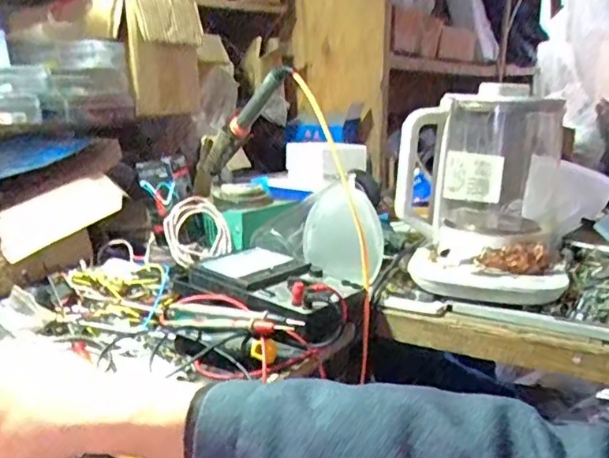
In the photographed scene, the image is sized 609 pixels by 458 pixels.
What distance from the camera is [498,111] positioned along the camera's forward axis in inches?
26.34

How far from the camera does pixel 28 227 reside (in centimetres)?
66.7

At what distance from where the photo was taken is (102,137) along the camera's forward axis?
80.0 centimetres

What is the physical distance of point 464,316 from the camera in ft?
2.083

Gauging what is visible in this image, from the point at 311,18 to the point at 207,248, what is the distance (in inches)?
22.65

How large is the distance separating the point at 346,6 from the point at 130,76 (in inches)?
20.51

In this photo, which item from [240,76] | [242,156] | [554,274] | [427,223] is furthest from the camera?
[240,76]

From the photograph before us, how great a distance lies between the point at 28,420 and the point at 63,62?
1.642 feet

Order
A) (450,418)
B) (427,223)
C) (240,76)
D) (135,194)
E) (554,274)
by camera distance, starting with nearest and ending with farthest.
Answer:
1. (450,418)
2. (554,274)
3. (427,223)
4. (135,194)
5. (240,76)

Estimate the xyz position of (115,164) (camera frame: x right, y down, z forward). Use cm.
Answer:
(-24.9, -8.5, 80.7)

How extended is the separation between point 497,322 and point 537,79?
188.9 cm

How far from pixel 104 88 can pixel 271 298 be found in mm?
352

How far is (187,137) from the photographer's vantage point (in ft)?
3.021

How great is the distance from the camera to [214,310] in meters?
0.582

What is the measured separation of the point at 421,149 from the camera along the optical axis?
0.917 m

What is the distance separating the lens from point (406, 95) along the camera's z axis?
4.507 feet

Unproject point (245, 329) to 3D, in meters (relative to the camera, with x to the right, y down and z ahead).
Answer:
(-0.053, 0.091, 0.554)

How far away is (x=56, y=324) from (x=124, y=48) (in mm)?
358

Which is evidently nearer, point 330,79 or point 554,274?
point 554,274

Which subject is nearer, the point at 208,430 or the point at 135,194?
the point at 208,430

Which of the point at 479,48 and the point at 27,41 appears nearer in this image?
the point at 27,41

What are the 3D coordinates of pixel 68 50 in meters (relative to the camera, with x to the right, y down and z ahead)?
(-0.275, -0.207, 0.714)

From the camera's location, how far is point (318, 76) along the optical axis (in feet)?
3.978
